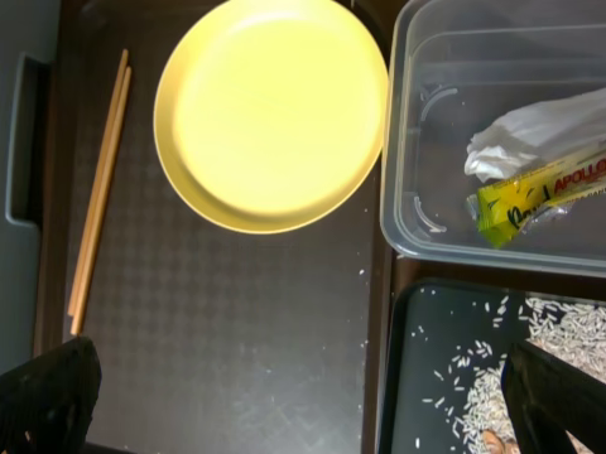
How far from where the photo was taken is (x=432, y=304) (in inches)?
11.49

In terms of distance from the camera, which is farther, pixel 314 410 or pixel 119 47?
pixel 119 47

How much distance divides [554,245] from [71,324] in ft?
1.289

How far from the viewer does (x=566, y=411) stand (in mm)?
75

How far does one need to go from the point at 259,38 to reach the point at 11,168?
0.242m

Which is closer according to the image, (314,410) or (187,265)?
(314,410)

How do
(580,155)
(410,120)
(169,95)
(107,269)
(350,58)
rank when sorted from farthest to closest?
(107,269) → (169,95) → (350,58) → (410,120) → (580,155)

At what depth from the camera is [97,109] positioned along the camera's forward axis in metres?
0.364

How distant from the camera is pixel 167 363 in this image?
340mm

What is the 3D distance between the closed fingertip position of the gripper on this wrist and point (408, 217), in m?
0.213

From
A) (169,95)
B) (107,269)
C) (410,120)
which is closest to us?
(410,120)

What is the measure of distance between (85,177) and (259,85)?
0.180m

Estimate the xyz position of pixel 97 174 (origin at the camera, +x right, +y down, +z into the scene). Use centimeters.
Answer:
(-18.2, -4.7, 35.8)

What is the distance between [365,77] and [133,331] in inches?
11.08

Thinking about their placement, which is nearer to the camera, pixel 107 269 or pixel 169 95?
pixel 169 95

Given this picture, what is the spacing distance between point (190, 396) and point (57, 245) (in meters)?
0.184

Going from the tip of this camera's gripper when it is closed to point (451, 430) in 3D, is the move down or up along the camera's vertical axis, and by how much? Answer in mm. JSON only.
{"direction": "down", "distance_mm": 107}

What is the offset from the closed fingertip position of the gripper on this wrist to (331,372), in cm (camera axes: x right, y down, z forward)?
(2.3, 7.5, 21.2)

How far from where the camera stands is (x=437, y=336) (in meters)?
0.290

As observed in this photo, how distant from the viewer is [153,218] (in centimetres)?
34.8

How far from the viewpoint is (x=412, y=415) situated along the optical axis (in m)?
0.292

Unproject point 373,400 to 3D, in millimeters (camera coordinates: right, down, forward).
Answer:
(51, 126, 299)

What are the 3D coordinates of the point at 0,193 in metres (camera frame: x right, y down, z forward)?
(-0.257, -0.028, 0.340)

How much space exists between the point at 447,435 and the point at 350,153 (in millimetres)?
212

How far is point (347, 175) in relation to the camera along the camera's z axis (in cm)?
30.7

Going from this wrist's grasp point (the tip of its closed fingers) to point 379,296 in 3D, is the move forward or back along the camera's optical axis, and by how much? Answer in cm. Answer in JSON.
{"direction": "forward", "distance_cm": 20.5}

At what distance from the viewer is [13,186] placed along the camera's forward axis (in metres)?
0.352
